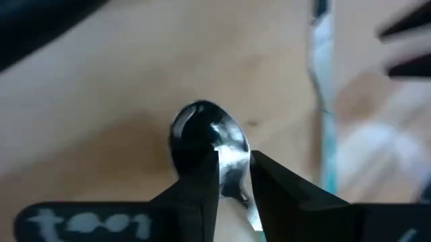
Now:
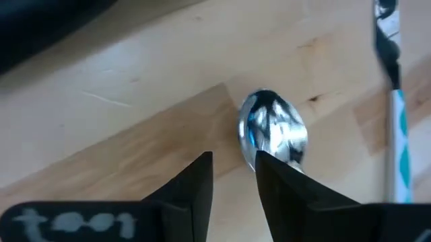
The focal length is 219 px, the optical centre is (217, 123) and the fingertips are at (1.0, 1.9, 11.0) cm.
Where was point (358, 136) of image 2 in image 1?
[293, 159]
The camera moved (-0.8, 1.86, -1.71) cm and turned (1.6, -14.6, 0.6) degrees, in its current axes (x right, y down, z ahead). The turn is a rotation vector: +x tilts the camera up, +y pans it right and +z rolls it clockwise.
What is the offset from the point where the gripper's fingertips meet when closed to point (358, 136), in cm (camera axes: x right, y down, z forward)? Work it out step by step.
Match in image 1: (293, 159)
Lens distortion: small
With the camera's turn undone = (293, 159) rotated by (-1.6, 14.6, -0.6) degrees = (364, 169)
Shift in y = 169 − 136 = 33 px
Pixels from centre = 169 − 123 = 46 px
Depth = (focal length × move down − pixels from centre × move ahead) ÷ shift = (219 × 1.86 − 46 × (-1.71)) ÷ 33 = (407.34 − (-78.66)) ÷ 33 = 486 ÷ 33 = 14.7 cm
Right of the camera = (x − centre x) × depth ÷ focal length = (358 − 217) × 14.7 ÷ 219 = 9.5 cm
Down from the camera = (y − centre y) × depth ÷ focal length = (136 − 123) × 14.7 ÷ 219 = 0.9 cm
Offset = (right, down, depth) − fingertips = (9.5, 0.9, 14.7) − (1.0, 1.9, 11.0) = (8.5, -1.0, 3.7) cm
Would the fingertips close on that exact spot? no
